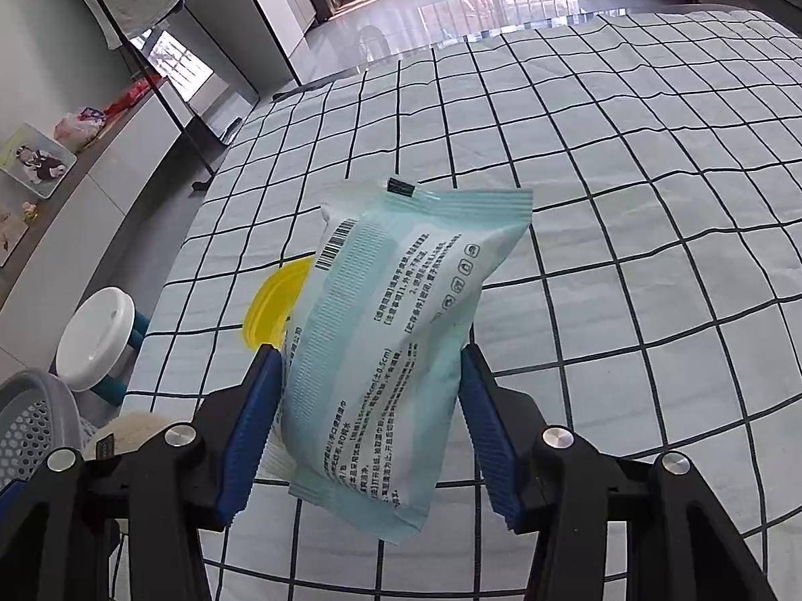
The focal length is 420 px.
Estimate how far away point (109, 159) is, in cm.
101.7
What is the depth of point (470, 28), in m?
1.562
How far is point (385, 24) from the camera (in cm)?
193.4
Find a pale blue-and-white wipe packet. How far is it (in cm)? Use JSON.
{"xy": [379, 323], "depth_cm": 10.4}
